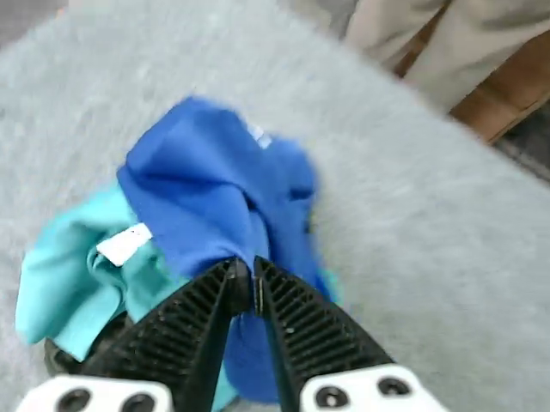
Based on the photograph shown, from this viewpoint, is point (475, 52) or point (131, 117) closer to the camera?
point (131, 117)

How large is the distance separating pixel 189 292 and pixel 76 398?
4.4 centimetres

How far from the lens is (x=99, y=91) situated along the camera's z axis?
0.39 metres

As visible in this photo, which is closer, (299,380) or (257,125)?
(299,380)

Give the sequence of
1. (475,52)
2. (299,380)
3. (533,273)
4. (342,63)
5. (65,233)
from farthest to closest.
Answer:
(475,52) → (342,63) → (533,273) → (65,233) → (299,380)

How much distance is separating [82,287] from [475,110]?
1.11 meters

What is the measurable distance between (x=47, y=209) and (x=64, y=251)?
0.10 meters

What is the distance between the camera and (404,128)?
1.243ft

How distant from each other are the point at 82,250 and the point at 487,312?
0.31 m

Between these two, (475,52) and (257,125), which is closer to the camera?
(257,125)

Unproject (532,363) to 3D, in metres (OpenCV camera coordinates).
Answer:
(0.210, 0.127, 0.305)

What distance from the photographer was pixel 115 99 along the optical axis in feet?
1.25

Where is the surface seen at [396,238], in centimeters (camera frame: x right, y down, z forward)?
(11.4, 3.2, 33.8)

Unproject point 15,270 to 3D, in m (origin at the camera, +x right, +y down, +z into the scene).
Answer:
(-0.201, 0.056, 0.318)

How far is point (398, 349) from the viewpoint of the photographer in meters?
0.30

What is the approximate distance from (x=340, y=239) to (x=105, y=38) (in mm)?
317

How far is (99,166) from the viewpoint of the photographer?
0.35 metres

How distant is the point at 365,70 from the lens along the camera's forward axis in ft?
1.32

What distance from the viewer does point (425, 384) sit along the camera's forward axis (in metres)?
0.30

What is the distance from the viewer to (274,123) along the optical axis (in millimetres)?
377

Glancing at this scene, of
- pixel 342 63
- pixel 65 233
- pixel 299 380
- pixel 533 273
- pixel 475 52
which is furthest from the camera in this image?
pixel 475 52

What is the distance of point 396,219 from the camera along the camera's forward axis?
13.56 inches

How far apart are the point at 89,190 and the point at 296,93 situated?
0.705ft
